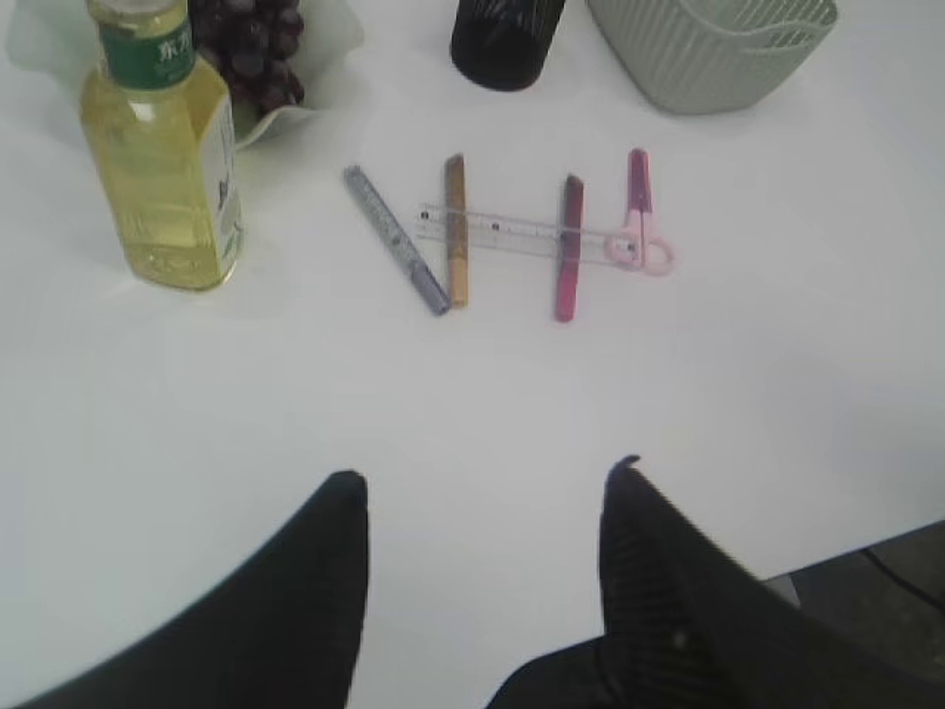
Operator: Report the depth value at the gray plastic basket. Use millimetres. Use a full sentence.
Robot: From where the picture was taken, the gray plastic basket is about 577 mm away.
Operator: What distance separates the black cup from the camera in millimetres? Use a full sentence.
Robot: The camera is separated from the black cup by 567 mm.
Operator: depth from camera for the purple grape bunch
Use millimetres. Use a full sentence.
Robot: The camera is separated from the purple grape bunch by 459 mm.
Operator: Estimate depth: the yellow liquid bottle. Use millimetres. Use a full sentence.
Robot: The yellow liquid bottle lies at roughly 338 mm from the camera.
